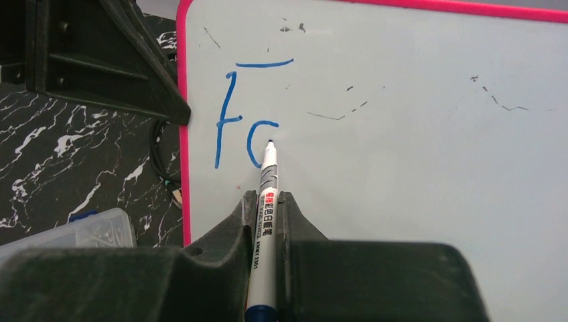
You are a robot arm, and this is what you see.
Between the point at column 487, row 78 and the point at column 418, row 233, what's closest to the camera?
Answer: The point at column 487, row 78.
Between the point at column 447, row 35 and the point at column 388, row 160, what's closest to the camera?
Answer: The point at column 447, row 35.
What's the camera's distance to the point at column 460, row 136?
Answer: About 7.4 inches.
